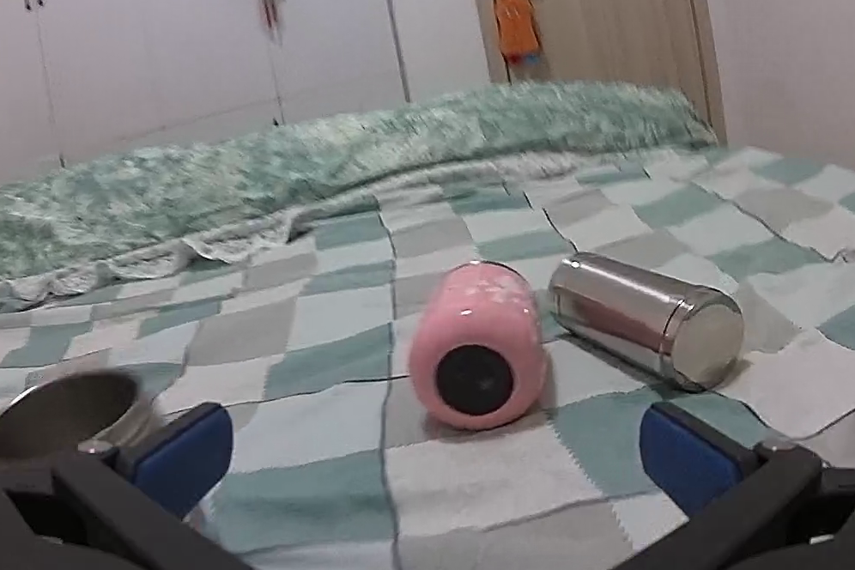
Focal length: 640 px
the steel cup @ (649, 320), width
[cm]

6.3 centimetres.

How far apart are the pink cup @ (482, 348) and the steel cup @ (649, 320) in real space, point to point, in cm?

10.8 centimetres.

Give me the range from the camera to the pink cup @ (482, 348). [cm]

36.3 centimetres.

